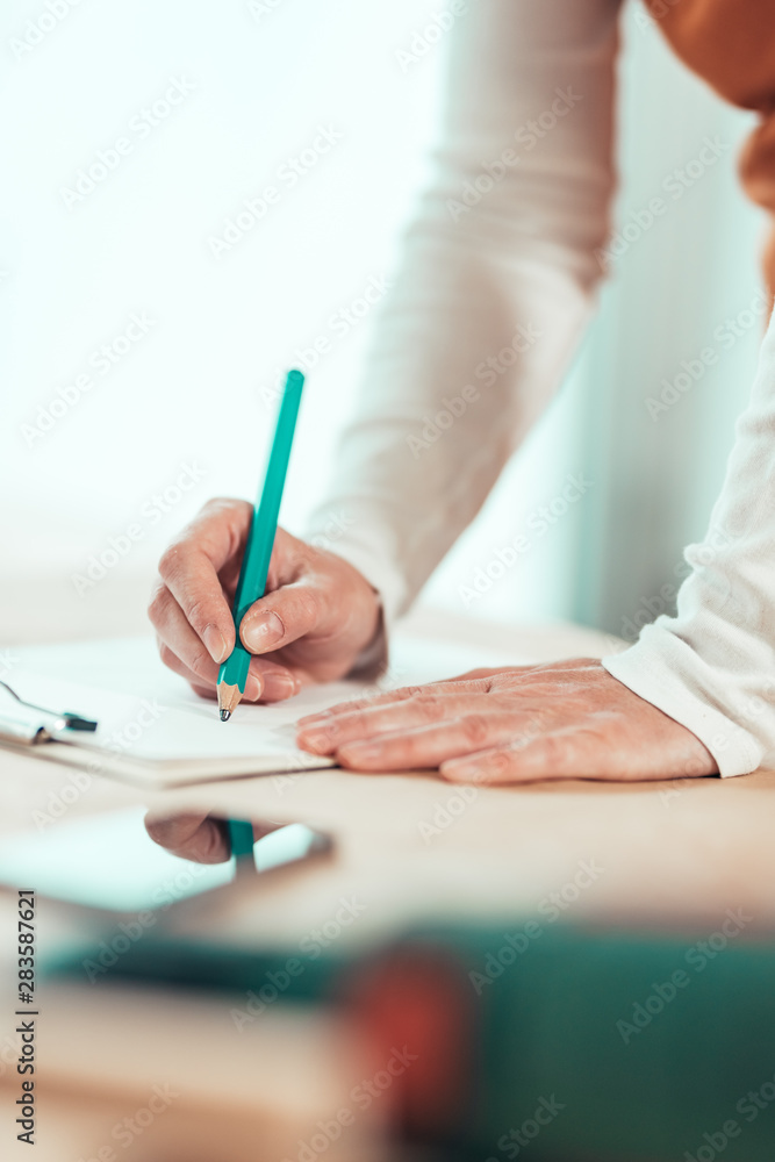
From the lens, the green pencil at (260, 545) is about 27.3 in away.
